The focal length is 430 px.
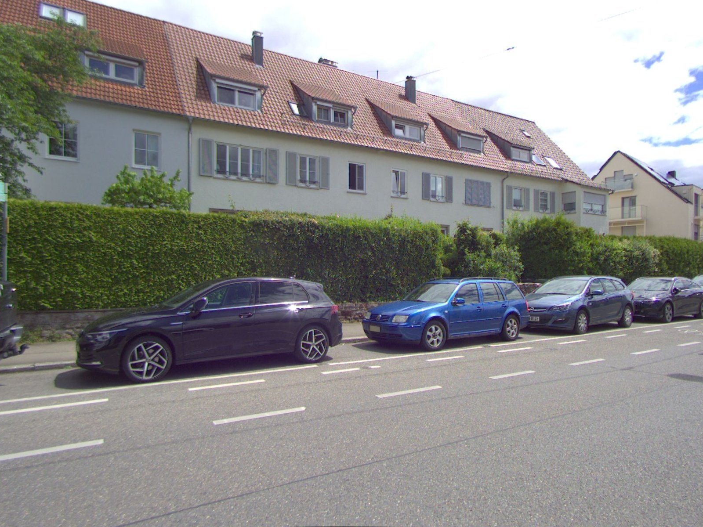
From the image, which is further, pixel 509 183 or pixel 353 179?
pixel 509 183

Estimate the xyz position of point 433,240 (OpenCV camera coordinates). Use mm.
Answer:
(2699, -745, 14327)

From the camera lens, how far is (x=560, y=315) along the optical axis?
11249 millimetres

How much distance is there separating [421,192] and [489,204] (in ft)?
18.9

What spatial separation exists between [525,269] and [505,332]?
1000cm

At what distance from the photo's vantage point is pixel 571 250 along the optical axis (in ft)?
59.7

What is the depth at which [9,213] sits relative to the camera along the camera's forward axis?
27.7ft

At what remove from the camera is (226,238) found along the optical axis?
10.7 m

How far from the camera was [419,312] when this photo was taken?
864 cm

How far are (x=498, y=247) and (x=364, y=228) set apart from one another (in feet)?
23.3

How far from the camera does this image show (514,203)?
31.1 m

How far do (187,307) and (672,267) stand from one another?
26.5 meters

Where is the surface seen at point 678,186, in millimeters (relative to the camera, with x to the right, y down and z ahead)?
(30206, -6858, 40583)

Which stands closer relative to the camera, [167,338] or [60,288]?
[167,338]

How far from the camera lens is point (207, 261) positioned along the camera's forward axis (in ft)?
34.0

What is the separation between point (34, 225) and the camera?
28.3 feet

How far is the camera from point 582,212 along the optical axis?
102 feet

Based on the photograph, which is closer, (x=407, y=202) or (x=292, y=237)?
(x=292, y=237)

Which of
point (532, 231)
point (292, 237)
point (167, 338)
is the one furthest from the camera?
point (532, 231)

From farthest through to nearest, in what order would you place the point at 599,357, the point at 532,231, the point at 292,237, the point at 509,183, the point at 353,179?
the point at 509,183
the point at 353,179
the point at 532,231
the point at 292,237
the point at 599,357

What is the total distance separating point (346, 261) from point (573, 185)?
24944 mm

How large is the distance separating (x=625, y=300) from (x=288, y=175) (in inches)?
570

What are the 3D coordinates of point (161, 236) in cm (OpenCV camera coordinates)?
(-437, -59, 988)
